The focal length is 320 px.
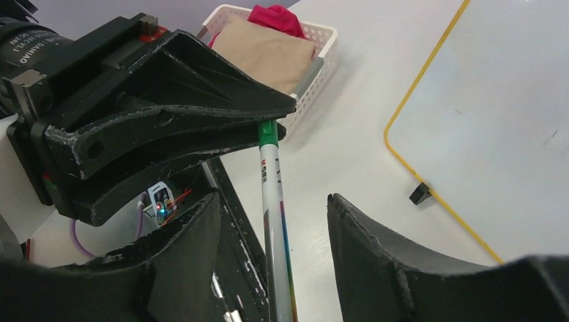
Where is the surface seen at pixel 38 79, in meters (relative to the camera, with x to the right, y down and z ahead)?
(-0.088, -0.029, 0.110)

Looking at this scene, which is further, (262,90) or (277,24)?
(277,24)

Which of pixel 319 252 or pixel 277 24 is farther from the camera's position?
pixel 277 24

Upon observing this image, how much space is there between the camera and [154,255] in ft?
0.250

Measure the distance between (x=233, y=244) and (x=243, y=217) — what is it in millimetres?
46

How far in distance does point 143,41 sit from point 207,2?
1.989 feet

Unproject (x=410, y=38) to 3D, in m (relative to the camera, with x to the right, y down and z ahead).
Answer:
(0.232, -0.226, 0.588)

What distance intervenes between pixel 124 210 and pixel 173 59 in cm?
52.5

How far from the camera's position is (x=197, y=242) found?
104 millimetres

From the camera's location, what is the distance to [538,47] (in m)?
0.302

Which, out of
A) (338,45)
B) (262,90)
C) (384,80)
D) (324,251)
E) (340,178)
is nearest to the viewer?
(262,90)

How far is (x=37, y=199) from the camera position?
5.41 inches

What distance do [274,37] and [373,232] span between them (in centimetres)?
51.8

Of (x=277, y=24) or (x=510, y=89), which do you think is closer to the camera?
(x=510, y=89)

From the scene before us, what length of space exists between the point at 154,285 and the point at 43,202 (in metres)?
0.108

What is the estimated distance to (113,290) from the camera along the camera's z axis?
0.052m

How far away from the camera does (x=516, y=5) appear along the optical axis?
31.0cm

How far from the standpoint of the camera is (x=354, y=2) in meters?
0.676

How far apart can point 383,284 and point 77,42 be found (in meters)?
0.154

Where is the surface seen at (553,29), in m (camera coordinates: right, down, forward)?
(0.243, -0.119, 0.291)

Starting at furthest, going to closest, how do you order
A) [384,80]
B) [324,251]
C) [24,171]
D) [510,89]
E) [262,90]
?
1. [384,80]
2. [324,251]
3. [510,89]
4. [262,90]
5. [24,171]

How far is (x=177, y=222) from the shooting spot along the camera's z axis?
103mm

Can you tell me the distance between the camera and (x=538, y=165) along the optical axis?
0.321 metres
